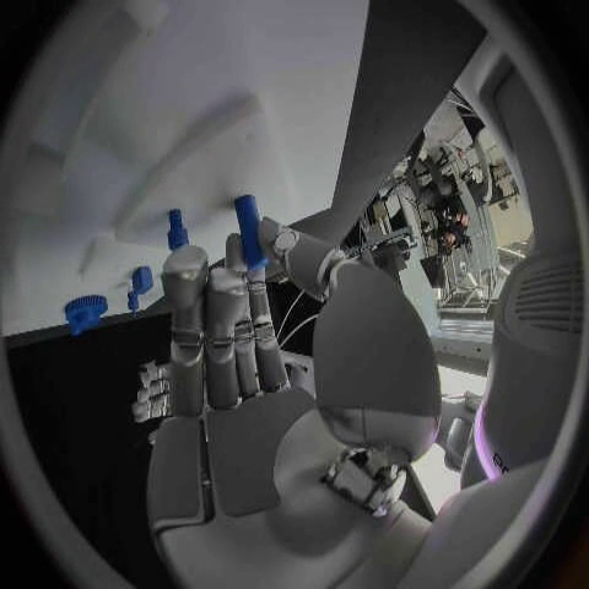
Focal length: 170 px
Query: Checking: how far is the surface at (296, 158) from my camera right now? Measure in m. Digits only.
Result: 0.098
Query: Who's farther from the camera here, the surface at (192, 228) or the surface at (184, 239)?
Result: surface at (192, 228)
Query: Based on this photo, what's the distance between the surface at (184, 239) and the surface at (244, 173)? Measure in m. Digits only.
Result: 0.049
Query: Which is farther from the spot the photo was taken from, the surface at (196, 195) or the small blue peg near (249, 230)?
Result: small blue peg near (249, 230)
